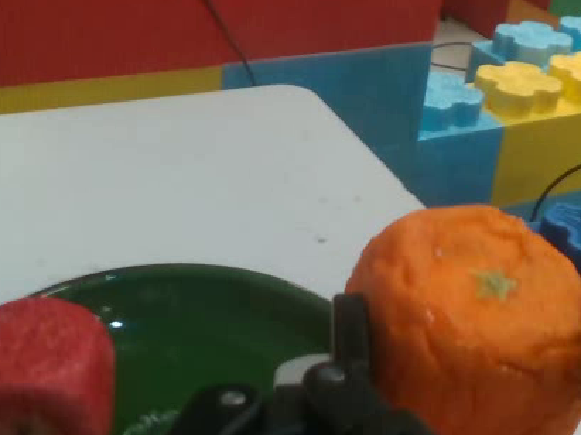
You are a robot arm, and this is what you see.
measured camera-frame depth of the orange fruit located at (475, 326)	16.3 centimeters
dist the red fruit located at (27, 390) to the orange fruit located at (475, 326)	23.9 centimeters
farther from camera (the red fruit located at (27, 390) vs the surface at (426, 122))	The surface at (426, 122)
